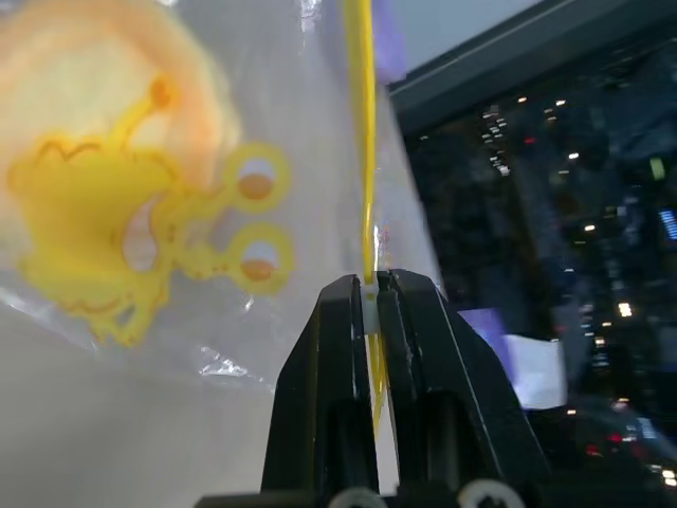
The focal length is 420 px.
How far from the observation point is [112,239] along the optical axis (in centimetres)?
14.6

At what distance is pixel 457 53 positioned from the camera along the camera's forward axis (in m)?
0.710

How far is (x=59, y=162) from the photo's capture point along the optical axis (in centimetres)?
13.3

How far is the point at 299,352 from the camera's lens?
71 mm

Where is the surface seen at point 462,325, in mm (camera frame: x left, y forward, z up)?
(-23, 72, -12)

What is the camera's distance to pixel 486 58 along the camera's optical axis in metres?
0.716

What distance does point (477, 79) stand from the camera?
75.8 cm

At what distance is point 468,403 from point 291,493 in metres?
0.028

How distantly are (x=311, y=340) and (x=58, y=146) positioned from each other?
116mm

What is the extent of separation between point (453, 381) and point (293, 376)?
25mm

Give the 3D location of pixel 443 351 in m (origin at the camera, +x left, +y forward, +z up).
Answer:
(-0.018, 0.066, -0.016)

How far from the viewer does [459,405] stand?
6.0 centimetres

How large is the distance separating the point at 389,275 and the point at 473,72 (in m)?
0.763

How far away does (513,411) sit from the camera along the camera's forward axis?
60mm

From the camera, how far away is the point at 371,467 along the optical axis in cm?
6.6

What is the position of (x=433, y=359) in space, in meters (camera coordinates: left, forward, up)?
(-0.016, 0.065, -0.017)
